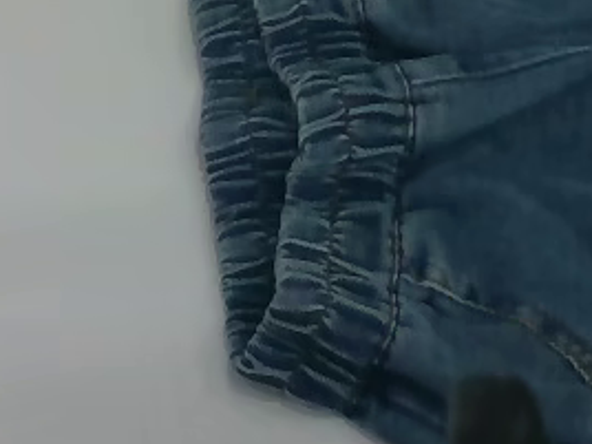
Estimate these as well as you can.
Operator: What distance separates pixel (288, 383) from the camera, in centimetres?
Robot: Maybe 44.7 centimetres.
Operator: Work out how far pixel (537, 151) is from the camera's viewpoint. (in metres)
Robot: Roughly 0.493 metres from the viewpoint.
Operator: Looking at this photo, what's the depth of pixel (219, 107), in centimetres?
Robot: Close to 49.7 centimetres.
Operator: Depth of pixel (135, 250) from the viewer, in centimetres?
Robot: It's roughly 47.7 centimetres from the lens.
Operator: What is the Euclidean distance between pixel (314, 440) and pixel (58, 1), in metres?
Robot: Just about 0.204 metres.
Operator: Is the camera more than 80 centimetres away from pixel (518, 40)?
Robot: No
